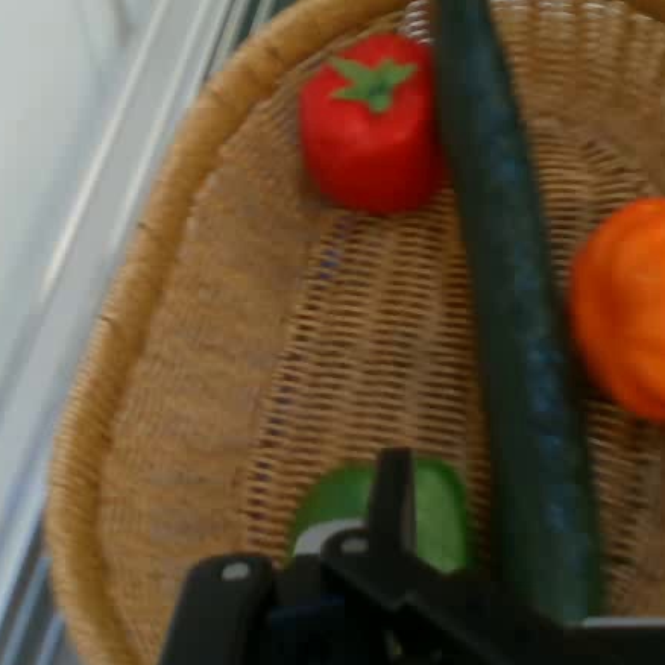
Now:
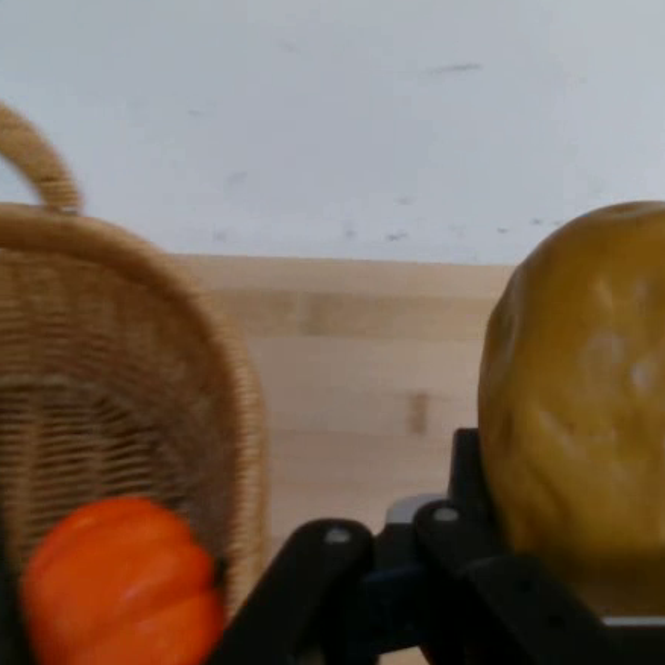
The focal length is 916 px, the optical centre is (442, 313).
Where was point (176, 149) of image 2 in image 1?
out of view
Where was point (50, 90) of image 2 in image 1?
out of view
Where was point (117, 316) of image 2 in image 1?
[627, 61]
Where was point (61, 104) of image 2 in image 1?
out of view
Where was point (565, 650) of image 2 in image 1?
on the gripper
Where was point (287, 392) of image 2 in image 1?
out of view
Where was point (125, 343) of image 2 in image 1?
[626, 89]
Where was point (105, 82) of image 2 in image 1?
out of view
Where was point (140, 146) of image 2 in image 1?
out of view
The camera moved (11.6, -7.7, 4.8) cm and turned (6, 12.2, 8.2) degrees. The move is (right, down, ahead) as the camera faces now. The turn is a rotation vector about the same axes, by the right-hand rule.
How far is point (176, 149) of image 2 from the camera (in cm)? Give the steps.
In image 1: out of view, so can't triangulate
Estimated depth ≈ 51.8 cm
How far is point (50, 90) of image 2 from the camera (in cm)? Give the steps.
In image 1: out of view, so can't triangulate
Estimated depth ≈ 55.3 cm
